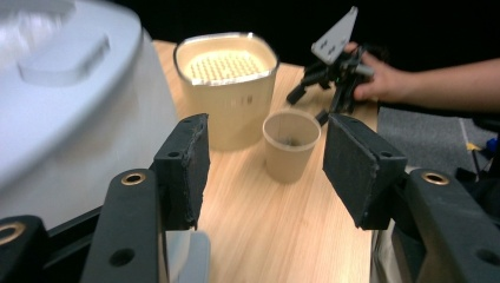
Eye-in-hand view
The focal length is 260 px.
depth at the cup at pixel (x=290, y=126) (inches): 14
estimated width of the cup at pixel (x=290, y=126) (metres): 0.06
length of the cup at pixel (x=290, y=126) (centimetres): 10
